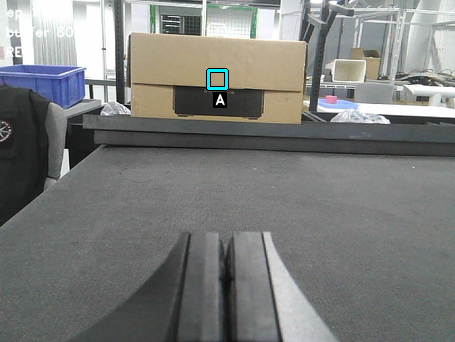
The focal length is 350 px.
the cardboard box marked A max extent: 18.5 inches
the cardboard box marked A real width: 8.5 inches
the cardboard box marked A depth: 36.9 inches
